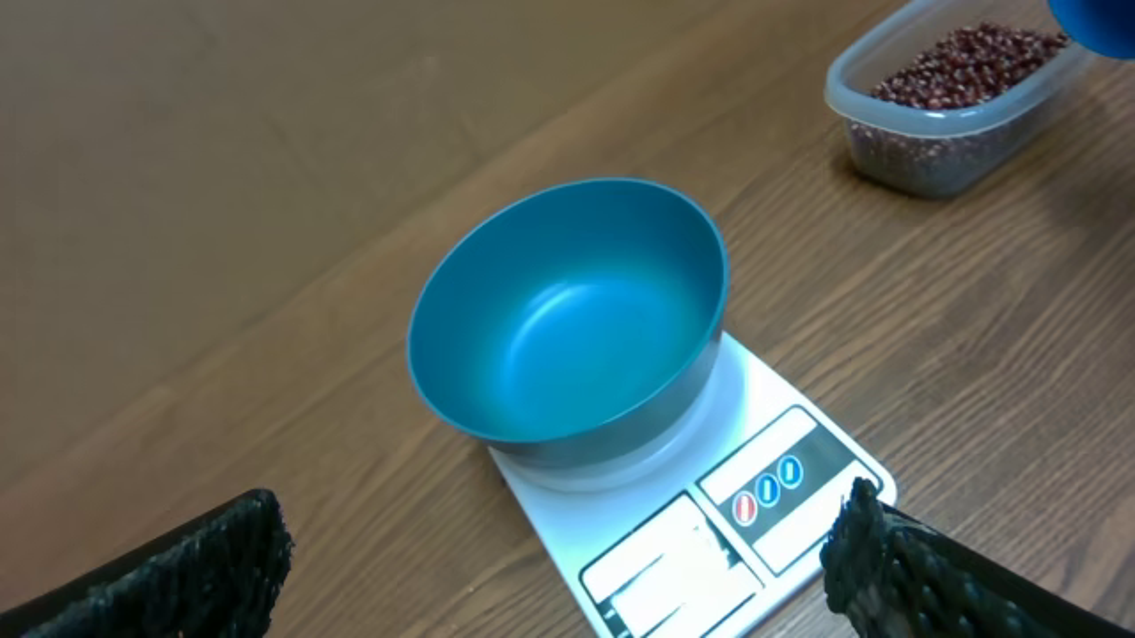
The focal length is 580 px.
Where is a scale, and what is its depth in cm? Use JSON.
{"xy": [683, 525], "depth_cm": 27.9}
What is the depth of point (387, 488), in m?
0.378
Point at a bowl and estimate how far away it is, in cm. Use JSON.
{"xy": [564, 337], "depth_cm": 35.4}
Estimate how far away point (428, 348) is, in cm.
31.2
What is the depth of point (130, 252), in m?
0.485
